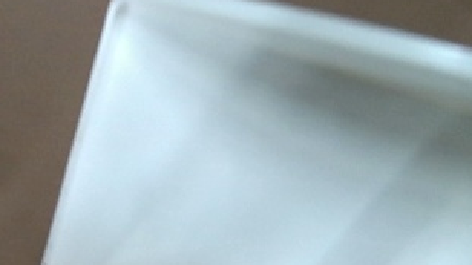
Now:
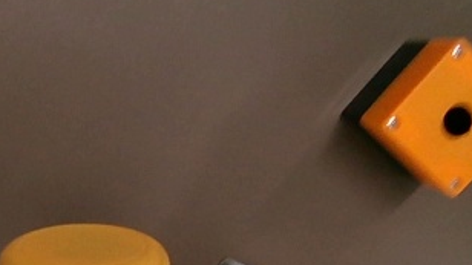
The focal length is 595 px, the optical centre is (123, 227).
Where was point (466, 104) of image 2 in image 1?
out of view
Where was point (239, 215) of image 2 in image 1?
hidden
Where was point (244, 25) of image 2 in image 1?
out of view
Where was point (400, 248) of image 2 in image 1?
out of view
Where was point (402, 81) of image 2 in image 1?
out of view
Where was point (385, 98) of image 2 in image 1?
out of view
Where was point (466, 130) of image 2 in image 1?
out of view
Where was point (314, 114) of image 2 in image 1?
out of view
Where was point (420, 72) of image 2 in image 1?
out of view
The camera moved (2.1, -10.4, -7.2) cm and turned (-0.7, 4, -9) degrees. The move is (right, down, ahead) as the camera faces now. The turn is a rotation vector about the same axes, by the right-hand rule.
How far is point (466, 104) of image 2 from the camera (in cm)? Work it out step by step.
Match in image 1: out of view, so can't triangulate
Depth ≈ 38.1 cm
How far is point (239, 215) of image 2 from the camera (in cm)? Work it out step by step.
Match in image 1: hidden, so can't triangulate
Depth ≈ 45.6 cm
